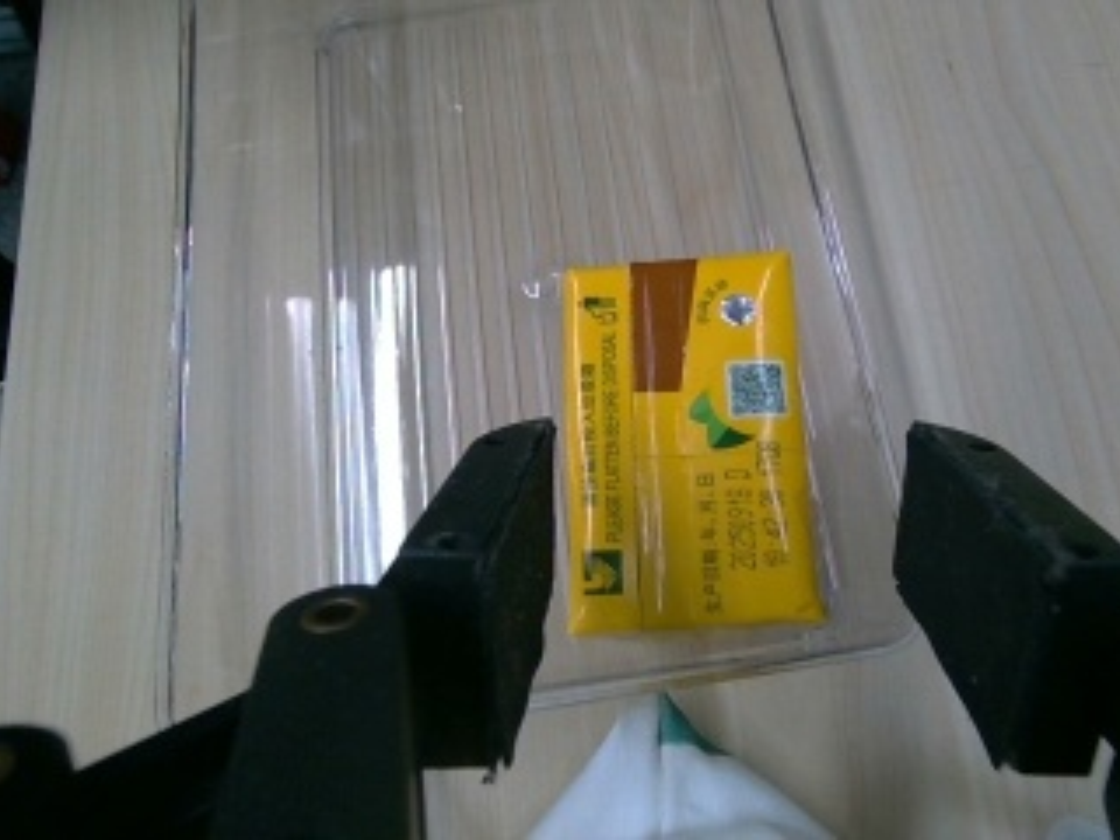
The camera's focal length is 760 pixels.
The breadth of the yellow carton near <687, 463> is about 38 mm.
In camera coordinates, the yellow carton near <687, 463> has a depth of 122 mm.
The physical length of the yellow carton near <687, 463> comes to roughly 60 mm.
